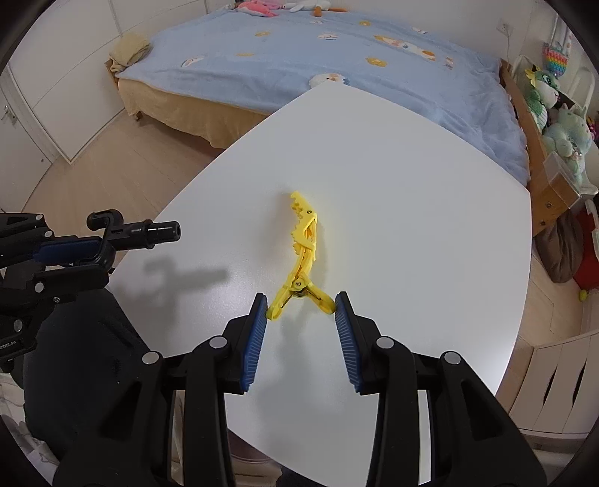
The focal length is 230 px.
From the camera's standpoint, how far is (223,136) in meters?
0.630

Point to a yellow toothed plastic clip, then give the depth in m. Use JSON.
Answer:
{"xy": [305, 240], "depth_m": 0.144}

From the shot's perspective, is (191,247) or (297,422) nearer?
(297,422)

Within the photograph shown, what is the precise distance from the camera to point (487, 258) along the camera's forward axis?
0.157 metres

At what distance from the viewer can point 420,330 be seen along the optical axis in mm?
139

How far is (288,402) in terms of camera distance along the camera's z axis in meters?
0.124

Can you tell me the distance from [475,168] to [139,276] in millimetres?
369

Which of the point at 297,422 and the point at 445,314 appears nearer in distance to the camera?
the point at 297,422

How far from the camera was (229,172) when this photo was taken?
0.206 m

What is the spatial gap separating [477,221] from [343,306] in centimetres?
17.3

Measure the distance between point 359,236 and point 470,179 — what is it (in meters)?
0.159

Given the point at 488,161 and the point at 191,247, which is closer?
the point at 191,247

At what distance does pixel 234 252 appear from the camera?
0.559 feet

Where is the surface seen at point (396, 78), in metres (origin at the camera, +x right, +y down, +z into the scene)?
(0.246, -0.415, 0.436)

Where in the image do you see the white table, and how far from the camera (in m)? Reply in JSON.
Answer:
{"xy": [412, 187], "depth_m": 0.191}

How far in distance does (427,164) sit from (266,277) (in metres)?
0.194

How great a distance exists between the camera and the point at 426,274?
0.156 m

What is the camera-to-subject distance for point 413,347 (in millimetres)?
134

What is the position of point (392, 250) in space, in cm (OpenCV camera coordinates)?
(7.1, 0.6, 16.6)
